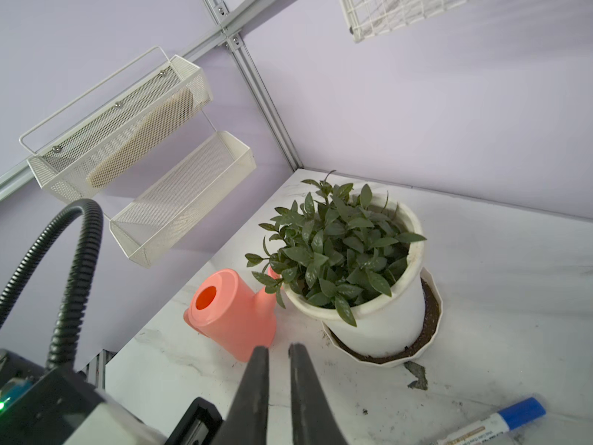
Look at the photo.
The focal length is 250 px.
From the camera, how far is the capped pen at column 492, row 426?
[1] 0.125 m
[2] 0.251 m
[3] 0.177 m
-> [2] 0.251 m
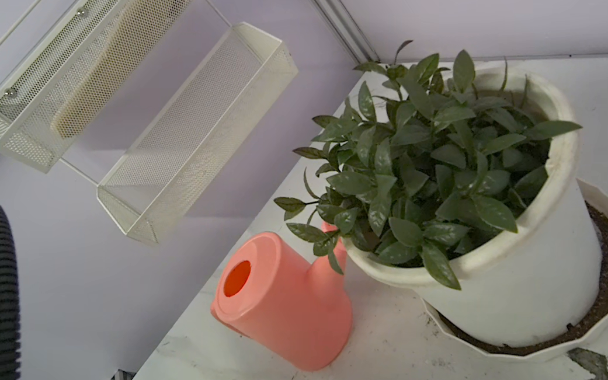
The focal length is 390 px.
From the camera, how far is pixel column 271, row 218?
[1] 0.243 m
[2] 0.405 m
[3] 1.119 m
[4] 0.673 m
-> [4] 0.673 m
